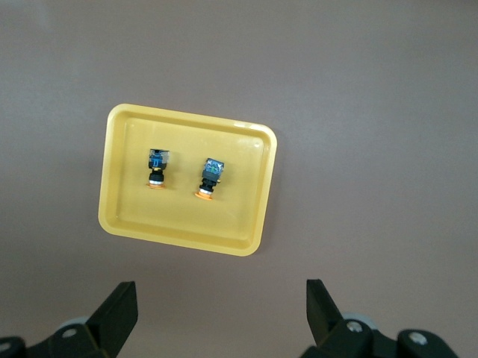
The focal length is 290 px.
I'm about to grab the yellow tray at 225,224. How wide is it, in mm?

~331 mm

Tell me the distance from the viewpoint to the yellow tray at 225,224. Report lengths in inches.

~23.7 in

